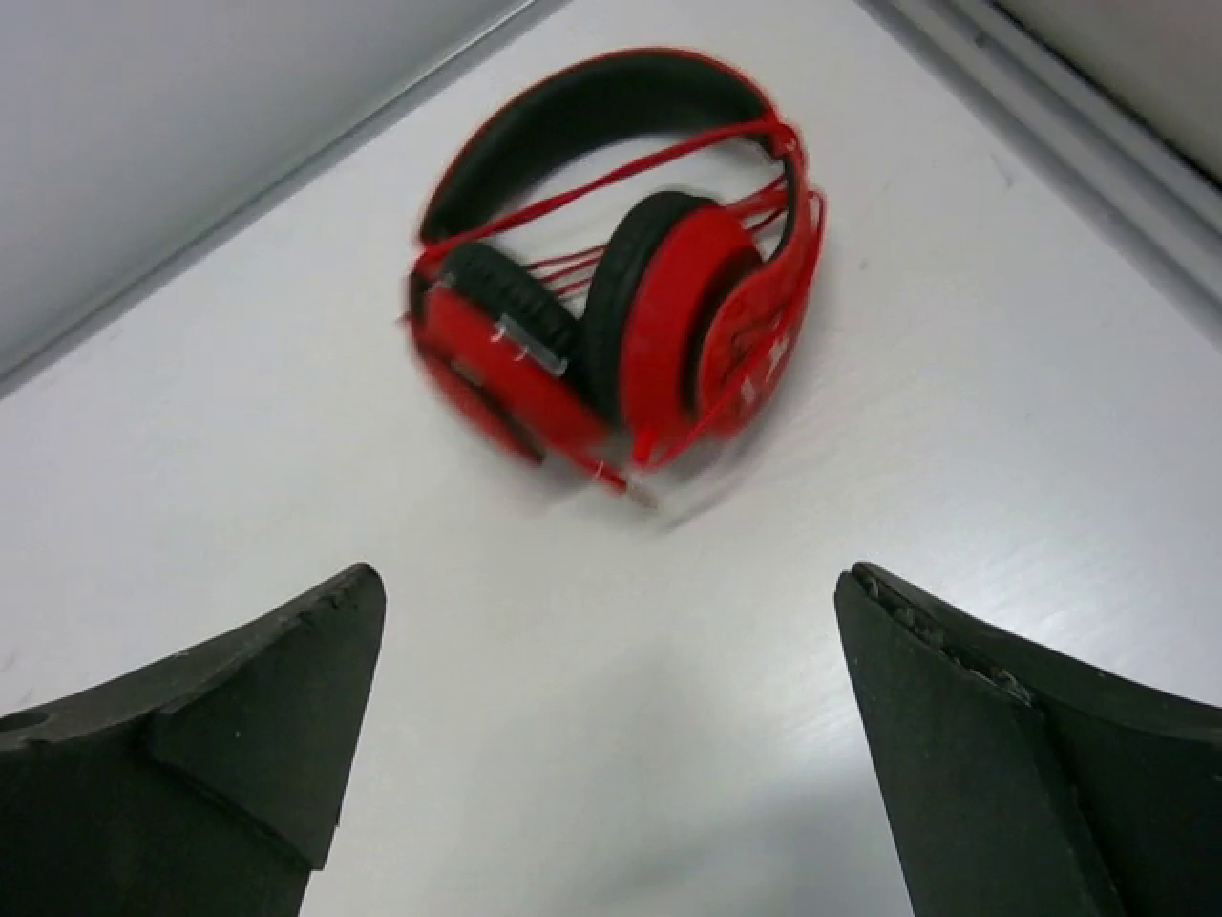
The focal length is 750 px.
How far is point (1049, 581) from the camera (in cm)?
24.1
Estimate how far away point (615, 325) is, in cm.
23.2
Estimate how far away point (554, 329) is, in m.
0.247
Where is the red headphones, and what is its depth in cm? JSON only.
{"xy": [676, 352], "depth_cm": 23.2}
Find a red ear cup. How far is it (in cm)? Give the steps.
Location: (701, 258)
Endpoints: (638, 434), (725, 209)
Size in pixels = √((725 − 638)² + (434 − 209)²) = 241 px
True size ≈ 7.8 cm
Depth = focal length × true size ÷ size in pixels = 750 × 7.8 ÷ 241 = 24.3 cm
